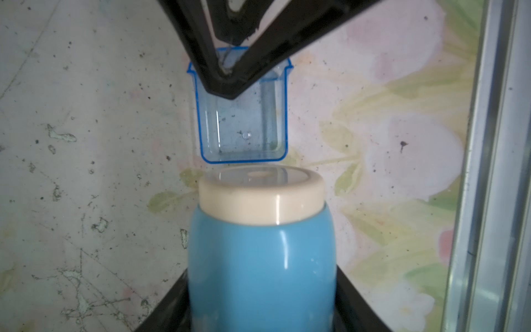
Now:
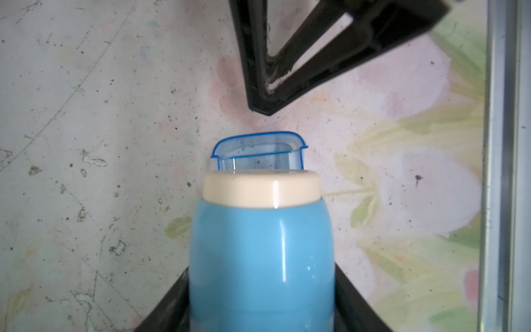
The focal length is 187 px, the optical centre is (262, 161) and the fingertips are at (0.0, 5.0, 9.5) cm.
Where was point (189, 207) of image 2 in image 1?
[171, 182]
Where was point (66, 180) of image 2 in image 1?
[34, 158]
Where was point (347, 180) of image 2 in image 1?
[332, 148]
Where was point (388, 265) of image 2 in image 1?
[370, 229]
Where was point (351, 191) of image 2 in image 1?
[336, 159]
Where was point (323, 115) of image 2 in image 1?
[308, 79]
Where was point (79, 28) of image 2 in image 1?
out of view
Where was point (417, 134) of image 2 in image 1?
[405, 98]
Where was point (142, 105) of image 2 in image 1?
[108, 72]
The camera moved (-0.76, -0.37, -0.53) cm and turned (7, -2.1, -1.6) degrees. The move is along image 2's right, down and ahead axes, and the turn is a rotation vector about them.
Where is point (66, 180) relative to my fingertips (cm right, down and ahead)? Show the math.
Match in image 1: (34, 158)
Lens distortion: small
With the camera's turn undone = (34, 158) rotated by (-7, 2.1, 1.6) degrees = (49, 175)
Shift in x = 49 - 66 = -17 px
Pixels from centre = 49 - 262 = -213 px
Depth = (focal length * move right - pixels from centre * move ahead) / shift = (187 * (-0.76) - (-213) * (-0.53)) / (-17) = (-142.12 - 112.89) / (-17) = -255.01 / (-17) = 15.0 cm
Right of the camera = (x - centre x) * depth / focal length = (66 - 262) * 15.0 / 187 = -15.7 cm
Down from the camera = (y - centre y) * depth / focal length = (180 - 161) * 15.0 / 187 = 1.5 cm
From the fingertips = (right, down, depth) - fingertips = (-15.7, 1.5, 15.0) - (0.0, 5.0, 9.5) = (-15.7, -3.5, 5.5) cm
Between the fingers? no
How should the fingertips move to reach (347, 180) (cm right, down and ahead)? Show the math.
Match in image 1: (332, 148)
Lens distortion: small
With the camera's turn undone = (332, 148) rotated by (-7, 2.1, 1.6) degrees = (340, 173)
Shift in x = 340 - 347 = -7 px, too small to triangulate
Depth: about 13.7 cm
Right of the camera = (x - centre x) * depth / focal length = (347 - 262) * 13.7 / 187 = 6.2 cm
Down from the camera = (y - centre y) * depth / focal length = (180 - 161) * 13.7 / 187 = 1.4 cm
From the fingertips = (right, down, depth) - fingertips = (6.2, 1.4, 13.7) - (0.0, 5.0, 9.5) = (6.2, -3.6, 4.2) cm
Between the fingers? no
